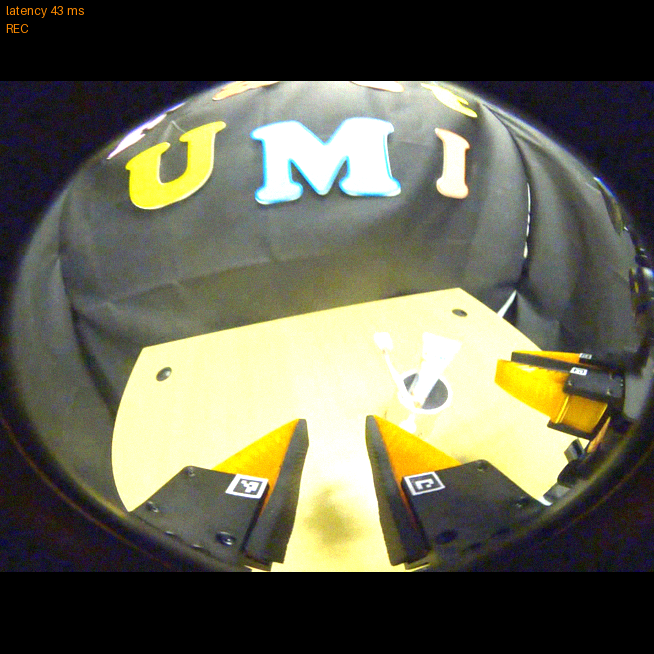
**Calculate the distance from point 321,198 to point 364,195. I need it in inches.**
5.0

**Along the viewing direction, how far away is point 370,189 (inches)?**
19.9

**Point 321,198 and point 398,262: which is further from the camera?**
point 398,262

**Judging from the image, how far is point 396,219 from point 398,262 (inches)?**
6.7

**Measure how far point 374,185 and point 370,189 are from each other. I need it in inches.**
0.9

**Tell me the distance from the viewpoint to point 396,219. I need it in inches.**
22.3

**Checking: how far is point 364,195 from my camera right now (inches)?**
20.1

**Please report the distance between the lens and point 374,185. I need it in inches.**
19.8

